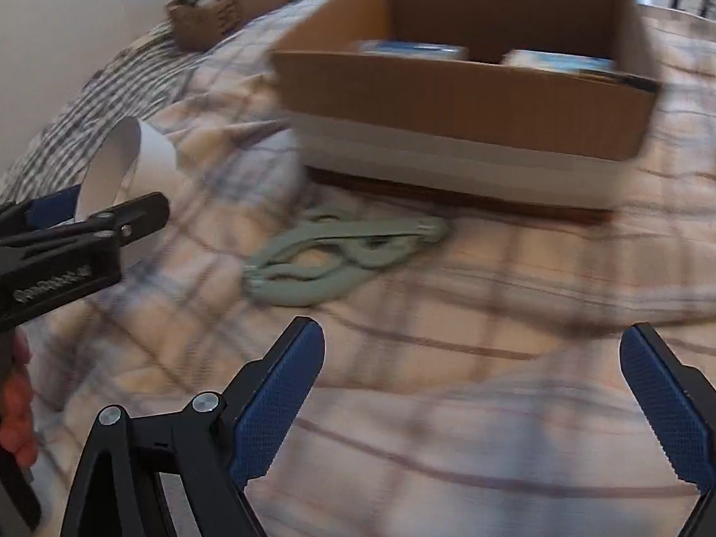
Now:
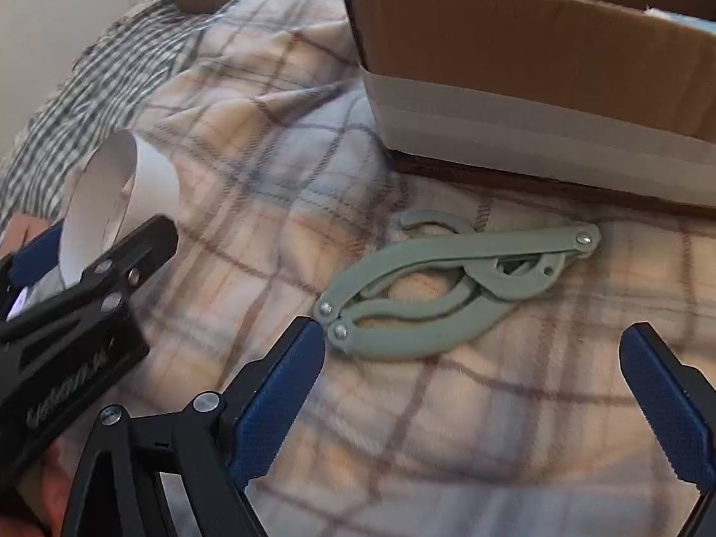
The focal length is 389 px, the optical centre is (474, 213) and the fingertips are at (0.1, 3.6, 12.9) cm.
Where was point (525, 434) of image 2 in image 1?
[363, 361]
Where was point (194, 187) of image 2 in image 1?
[177, 186]
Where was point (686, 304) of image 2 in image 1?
[500, 276]
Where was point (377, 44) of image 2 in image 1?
[294, 94]
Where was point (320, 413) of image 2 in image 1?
[233, 337]
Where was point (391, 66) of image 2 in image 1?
[306, 109]
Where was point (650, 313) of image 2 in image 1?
[468, 280]
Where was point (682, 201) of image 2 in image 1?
[523, 201]
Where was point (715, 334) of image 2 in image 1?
[522, 300]
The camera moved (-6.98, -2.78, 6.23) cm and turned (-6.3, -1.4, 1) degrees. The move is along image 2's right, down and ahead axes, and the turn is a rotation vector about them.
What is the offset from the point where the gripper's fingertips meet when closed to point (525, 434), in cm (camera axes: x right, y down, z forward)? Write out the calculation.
Match in image 1: (363, 361)
Lens distortion: too large to triangulate
Depth by eye ≈ 12.7 cm
Right of the camera ≈ 1.9 cm
Down from the camera ≈ 8.2 cm
From the fingertips = (right, down, depth) − fingertips = (1.9, 8.2, 12.7) − (0.1, 3.6, 12.9) = (1.8, 4.6, -0.2) cm
Between the fingers? no
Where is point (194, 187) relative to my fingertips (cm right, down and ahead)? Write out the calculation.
Match in image 1: (177, 186)
Lens distortion: noticeable, but triangulation still works here
Corrected for the turn = (177, 186) rotated by (6.3, 1.4, -1) degrees = (187, 149)
Parallax in y = 149 − 187 = -38 px
Pixels from centre = 149 − 213 = -64 px
Depth = (focal length × move down − pixels from centre × move ahead) ÷ parallax = (389 × (-2.78) − (-64) × 6.23) ÷ (-38) = (-1081.42 − (-398.72)) ÷ (-38) = -682.7 ÷ (-38) = 18.0 cm
Right of the camera ≈ -16.0 cm
Down from the camera ≈ -1.5 cm
From the fingertips = (right, down, depth) − fingertips = (-16.0, -1.5, 18.0) − (0.1, 3.6, 12.9) = (-16.1, -5.1, 5.1) cm
Between the fingers? no
